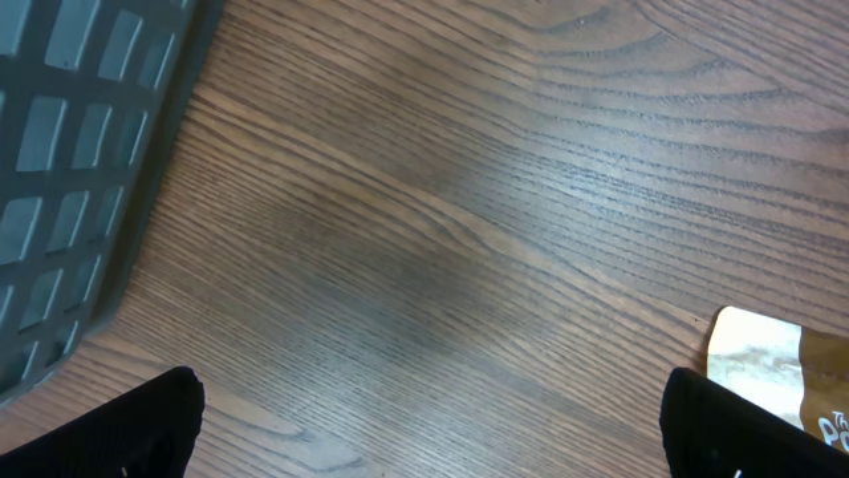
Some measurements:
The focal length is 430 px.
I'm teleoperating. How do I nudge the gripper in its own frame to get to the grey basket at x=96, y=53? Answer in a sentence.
Using the gripper's own axes, the move from the fingertips to the grey basket at x=96, y=53 is 11.6 cm to the left, 6.5 cm up and 9.3 cm forward.
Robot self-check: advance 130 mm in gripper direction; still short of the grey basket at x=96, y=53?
no
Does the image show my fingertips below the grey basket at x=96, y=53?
Yes.
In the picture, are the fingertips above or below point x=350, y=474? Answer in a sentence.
In the picture, the fingertips are above point x=350, y=474.
